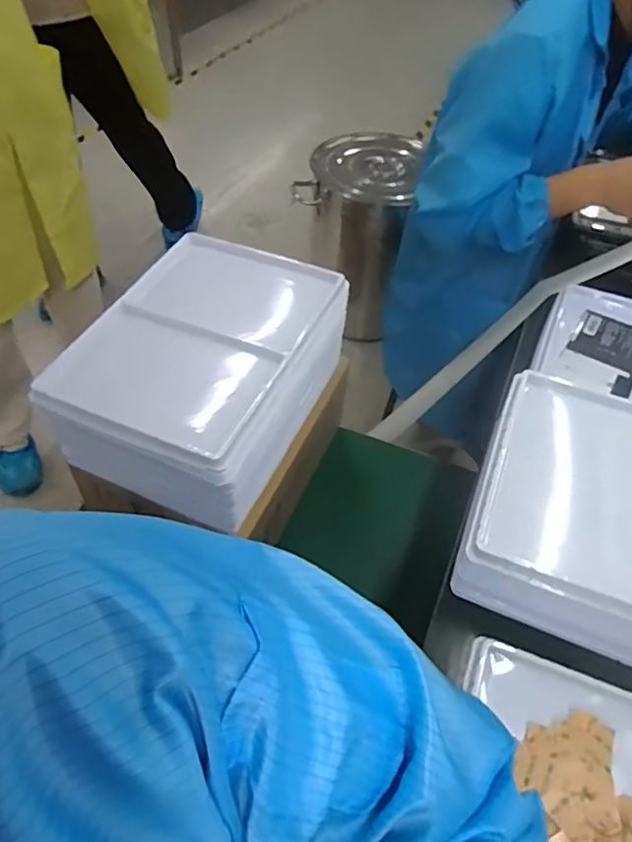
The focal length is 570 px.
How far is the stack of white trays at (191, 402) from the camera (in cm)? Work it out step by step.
Opposite edges: (260, 251), (118, 487)
Physical size ≈ 34.7 cm
Size in pixels = sqrt((260 - 118)^2 + (487 - 251)^2) = 275 px
Distance = focal length * physical size / size in pixels = 570 * 34.7 / 275 = 71.9 cm
